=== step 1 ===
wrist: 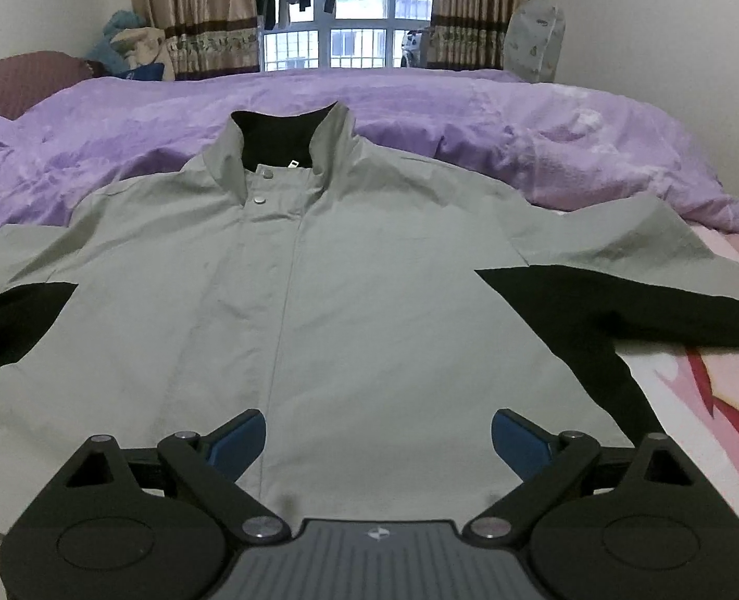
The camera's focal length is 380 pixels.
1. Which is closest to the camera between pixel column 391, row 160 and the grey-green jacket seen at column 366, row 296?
The grey-green jacket seen at column 366, row 296.
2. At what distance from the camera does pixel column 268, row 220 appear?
Close to 0.347 m.
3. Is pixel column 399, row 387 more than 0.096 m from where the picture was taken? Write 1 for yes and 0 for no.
1
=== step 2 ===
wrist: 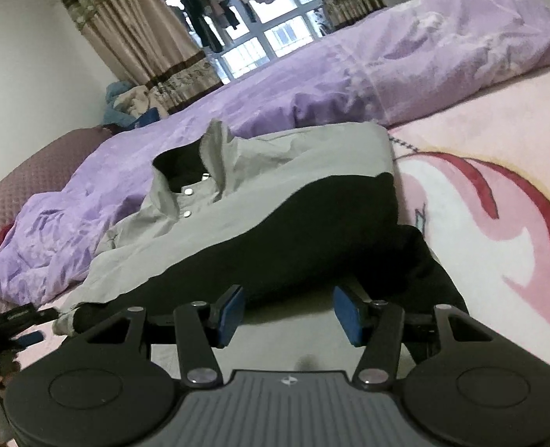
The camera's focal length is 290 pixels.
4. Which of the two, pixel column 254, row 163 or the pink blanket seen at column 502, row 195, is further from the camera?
I'd go with pixel column 254, row 163.
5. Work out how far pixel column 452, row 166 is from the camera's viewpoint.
0.235 m, roughly.
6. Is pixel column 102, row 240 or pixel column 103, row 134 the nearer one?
Pixel column 102, row 240 is closest.
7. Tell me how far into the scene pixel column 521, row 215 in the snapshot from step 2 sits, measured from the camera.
I'd estimate 0.159 m.
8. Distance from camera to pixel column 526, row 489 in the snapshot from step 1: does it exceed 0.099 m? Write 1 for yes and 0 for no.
0
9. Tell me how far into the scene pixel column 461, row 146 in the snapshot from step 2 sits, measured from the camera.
Close to 0.244 m.
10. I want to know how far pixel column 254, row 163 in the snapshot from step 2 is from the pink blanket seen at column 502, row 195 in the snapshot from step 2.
Around 0.285 m, point to point.
